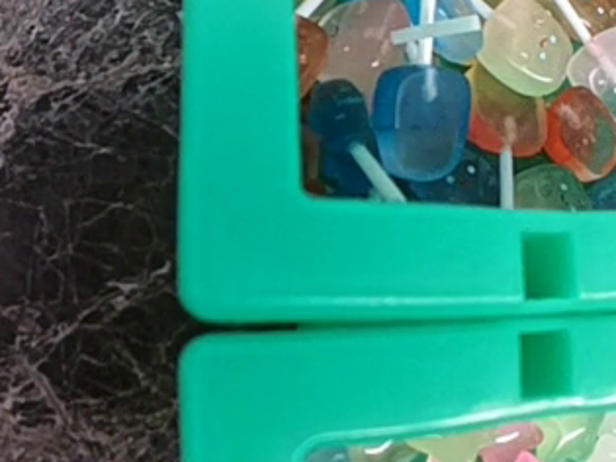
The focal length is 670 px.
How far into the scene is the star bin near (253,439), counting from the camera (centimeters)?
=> 6.5 cm
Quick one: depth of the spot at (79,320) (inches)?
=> 5.3 in
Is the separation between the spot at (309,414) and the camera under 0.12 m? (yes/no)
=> yes
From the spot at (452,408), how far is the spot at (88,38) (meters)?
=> 0.116 m
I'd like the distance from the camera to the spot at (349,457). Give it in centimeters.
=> 12.3 cm
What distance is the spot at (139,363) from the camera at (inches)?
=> 5.4 in
